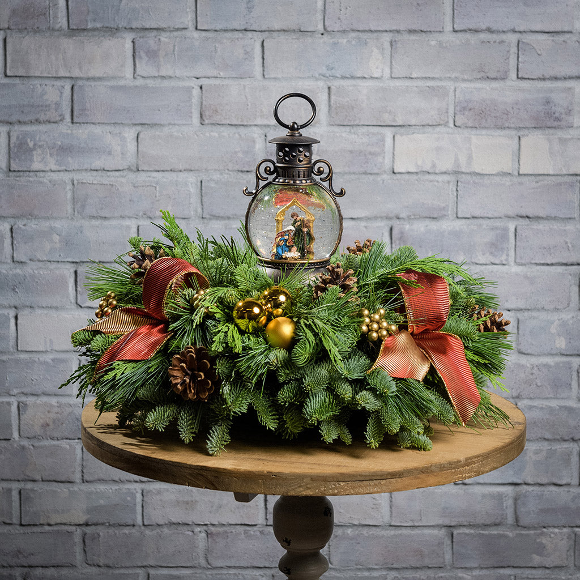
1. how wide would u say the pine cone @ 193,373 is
roughly 0.2 ft
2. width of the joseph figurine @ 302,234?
roughly 0.1 ft
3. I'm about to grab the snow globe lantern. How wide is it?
roughly 0.4 ft
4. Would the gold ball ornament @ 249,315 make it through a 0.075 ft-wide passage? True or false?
false
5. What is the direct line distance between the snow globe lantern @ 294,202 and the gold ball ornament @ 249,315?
roughly 0.9 ft
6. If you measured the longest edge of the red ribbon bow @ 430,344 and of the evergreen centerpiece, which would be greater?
the evergreen centerpiece
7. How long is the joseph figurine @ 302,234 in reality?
roughly 0.2 ft
